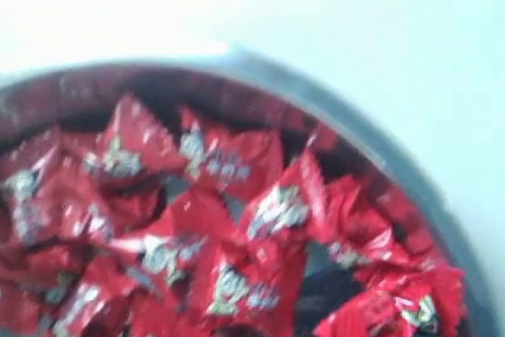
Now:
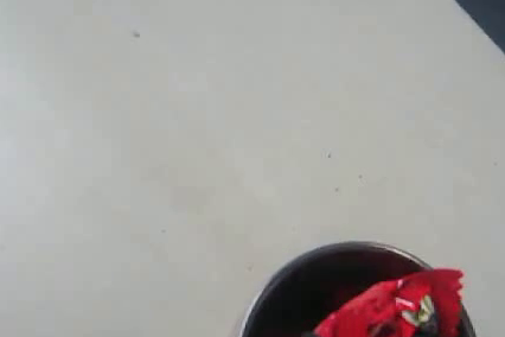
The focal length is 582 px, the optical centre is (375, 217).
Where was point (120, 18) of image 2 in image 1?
out of view
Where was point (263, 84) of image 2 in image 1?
out of view
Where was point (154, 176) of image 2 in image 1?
out of view
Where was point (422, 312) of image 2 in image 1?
moved
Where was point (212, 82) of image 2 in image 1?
out of view
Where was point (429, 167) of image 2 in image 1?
out of view
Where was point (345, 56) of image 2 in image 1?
out of view
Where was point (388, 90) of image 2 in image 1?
out of view
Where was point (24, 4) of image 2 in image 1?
out of view
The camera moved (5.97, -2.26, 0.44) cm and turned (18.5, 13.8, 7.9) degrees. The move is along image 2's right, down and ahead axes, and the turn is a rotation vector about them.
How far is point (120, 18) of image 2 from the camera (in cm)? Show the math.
In image 1: out of view, so can't triangulate
Estimated depth ≈ 25.4 cm
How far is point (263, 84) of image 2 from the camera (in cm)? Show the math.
In image 1: out of view, so can't triangulate
Estimated depth ≈ 25.9 cm
